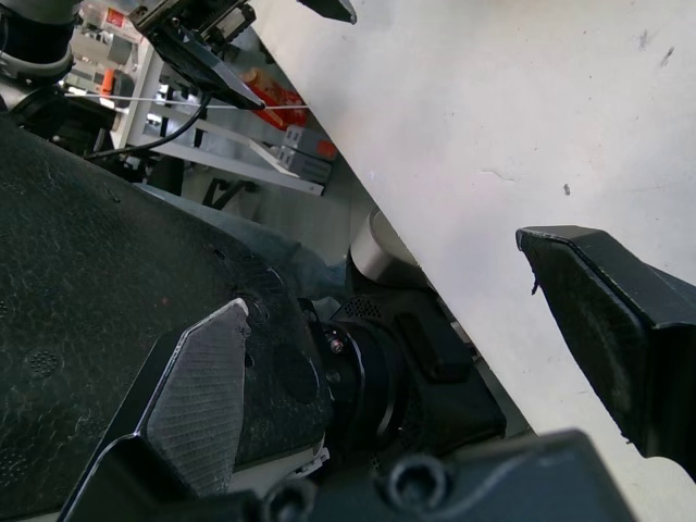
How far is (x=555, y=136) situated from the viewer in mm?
182

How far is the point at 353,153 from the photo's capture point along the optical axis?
0.292 metres

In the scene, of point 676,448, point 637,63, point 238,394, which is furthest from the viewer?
point 637,63

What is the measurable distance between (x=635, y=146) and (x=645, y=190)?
0.057 feet

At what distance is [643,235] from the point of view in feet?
0.502

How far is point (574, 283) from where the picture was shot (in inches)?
3.08

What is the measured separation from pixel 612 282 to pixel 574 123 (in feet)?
0.439

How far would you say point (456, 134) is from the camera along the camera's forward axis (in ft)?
0.741

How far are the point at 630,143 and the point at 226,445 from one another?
0.170 metres

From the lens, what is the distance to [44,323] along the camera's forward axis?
0.154 meters

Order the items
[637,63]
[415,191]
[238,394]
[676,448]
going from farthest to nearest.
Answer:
[415,191] → [637,63] → [238,394] → [676,448]

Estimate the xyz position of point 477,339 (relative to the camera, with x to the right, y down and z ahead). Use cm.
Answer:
(6.1, 3.9, 20.2)

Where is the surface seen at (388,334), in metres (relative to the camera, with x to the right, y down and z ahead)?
(0.032, 0.061, 0.343)

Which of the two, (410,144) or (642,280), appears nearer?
(642,280)

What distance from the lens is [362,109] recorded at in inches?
11.42

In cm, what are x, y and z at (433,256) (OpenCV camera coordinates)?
(4.5, -0.1, 22.9)

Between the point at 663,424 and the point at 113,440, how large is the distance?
3.32 inches

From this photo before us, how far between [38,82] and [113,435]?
1.266 ft

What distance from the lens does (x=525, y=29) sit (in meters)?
0.199

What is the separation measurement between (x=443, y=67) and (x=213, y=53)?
15.8 cm

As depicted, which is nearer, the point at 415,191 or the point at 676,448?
the point at 676,448

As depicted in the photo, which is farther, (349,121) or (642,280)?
(349,121)

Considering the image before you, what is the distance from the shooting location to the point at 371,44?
11.45 inches
